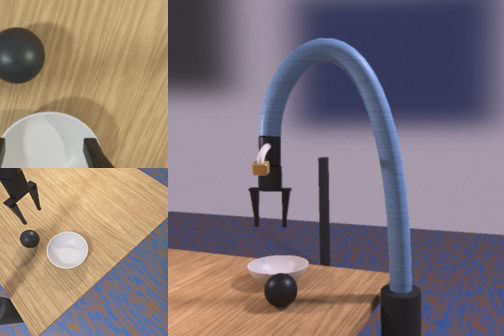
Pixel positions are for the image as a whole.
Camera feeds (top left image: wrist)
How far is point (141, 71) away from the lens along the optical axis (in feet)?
1.077

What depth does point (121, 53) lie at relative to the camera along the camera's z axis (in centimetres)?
31.2

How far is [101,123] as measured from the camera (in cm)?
34.0

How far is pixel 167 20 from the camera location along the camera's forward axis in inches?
12.31

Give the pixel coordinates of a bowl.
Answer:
(46, 158)

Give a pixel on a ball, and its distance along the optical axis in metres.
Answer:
(16, 55), 0.208 metres

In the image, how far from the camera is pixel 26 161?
323mm

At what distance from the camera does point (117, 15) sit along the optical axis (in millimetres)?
293

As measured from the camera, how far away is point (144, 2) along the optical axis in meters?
0.297
